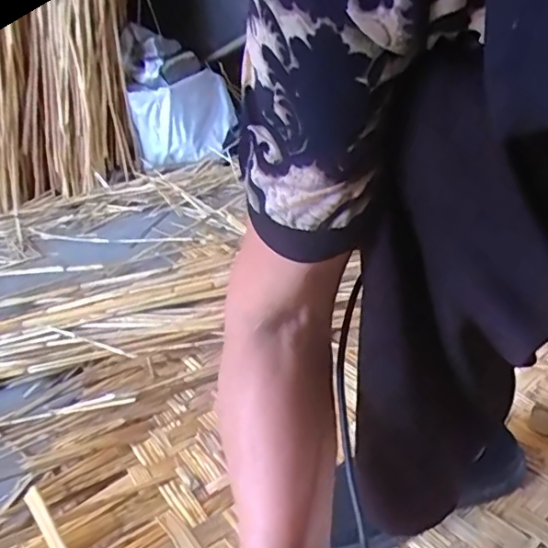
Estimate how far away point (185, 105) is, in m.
1.393
